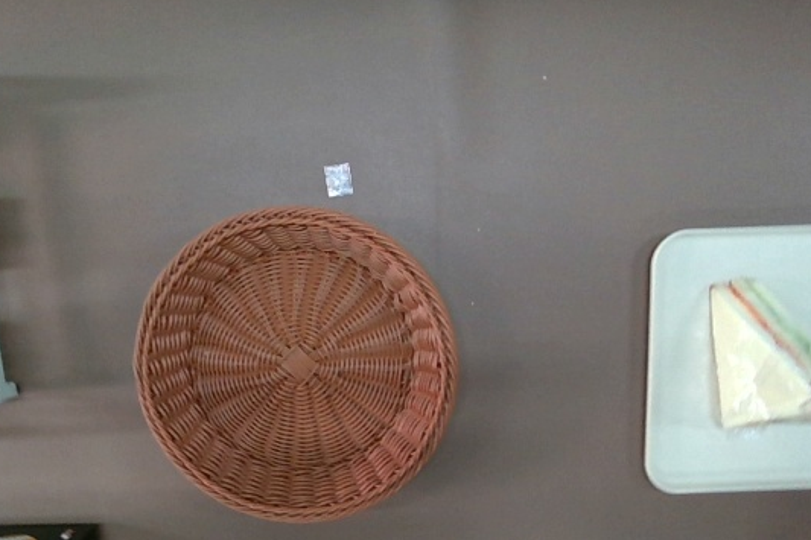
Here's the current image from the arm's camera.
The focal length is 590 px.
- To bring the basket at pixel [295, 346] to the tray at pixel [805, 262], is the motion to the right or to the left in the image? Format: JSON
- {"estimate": "right"}
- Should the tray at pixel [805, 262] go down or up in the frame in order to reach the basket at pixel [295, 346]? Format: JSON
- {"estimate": "down"}
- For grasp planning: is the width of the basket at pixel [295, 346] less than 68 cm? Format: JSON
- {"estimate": true}
